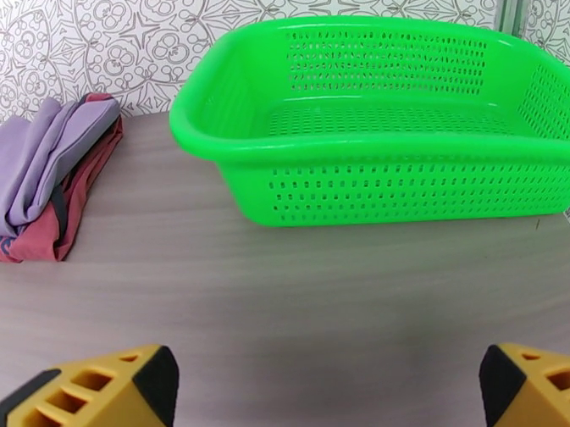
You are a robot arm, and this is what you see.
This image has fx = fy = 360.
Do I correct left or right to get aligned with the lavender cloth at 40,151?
left
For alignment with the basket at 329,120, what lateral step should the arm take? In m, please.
left by 0.009 m
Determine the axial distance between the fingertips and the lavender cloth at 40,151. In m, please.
approx. 0.178 m
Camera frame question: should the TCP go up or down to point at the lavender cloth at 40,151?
up
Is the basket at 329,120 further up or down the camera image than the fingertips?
up
